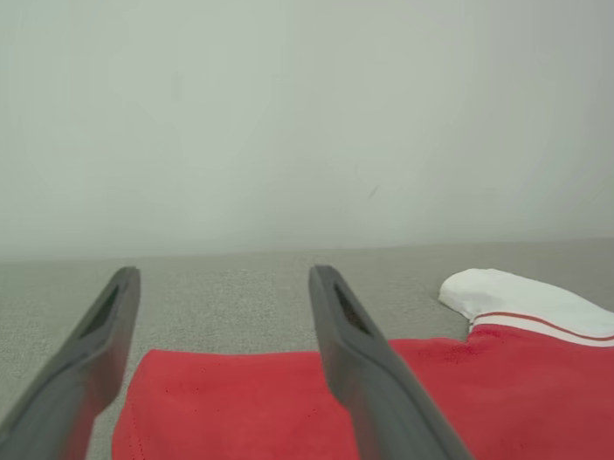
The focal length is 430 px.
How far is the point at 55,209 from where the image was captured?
44.9 centimetres

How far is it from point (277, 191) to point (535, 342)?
0.32 m

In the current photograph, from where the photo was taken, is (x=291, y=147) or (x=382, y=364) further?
(x=291, y=147)

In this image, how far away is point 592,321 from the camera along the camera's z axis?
0.36m

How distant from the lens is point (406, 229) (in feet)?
2.06

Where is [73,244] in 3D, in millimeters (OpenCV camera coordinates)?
(-283, 18, 475)

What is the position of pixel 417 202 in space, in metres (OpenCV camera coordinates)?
(0.143, -0.037, 0.613)

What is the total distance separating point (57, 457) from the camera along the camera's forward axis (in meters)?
0.06

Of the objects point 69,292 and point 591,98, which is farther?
point 591,98

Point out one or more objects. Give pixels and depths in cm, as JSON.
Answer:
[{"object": "red garment", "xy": [552, 429], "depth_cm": 26.0}]

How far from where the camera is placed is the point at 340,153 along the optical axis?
0.54 metres

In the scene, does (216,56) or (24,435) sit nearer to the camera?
(24,435)

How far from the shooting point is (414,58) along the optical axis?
20.19 inches

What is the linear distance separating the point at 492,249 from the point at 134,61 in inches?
16.45

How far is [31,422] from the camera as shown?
57 millimetres

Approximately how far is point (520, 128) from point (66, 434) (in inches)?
25.50

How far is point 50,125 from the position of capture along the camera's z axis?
0.41m

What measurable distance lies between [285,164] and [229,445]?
373 millimetres
